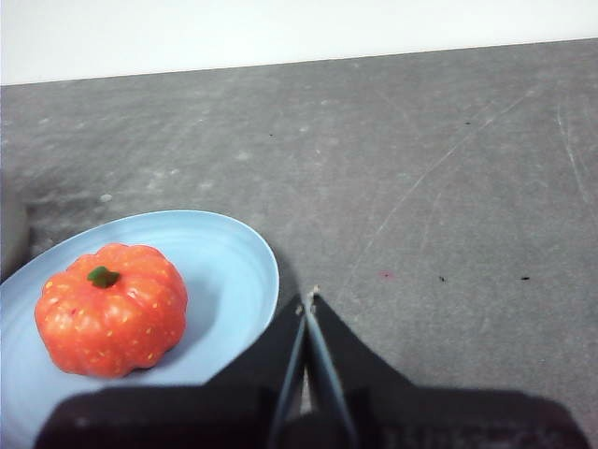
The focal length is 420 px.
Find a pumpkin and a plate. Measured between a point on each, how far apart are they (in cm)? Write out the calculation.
Pumpkin: at (110, 312), depth ≈ 22.4 cm
Plate: at (225, 264), depth ≈ 31.8 cm
Gap across the image ≈ 4.6 cm
Depth gap = 31.8 − 22.4 = 9.4 cm
Total distance = √(gap across the image² + depth gap²) = √(4.6² + 9.4²) = 10.5 cm
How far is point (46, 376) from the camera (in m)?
0.256
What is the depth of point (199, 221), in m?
0.341
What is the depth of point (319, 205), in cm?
37.5
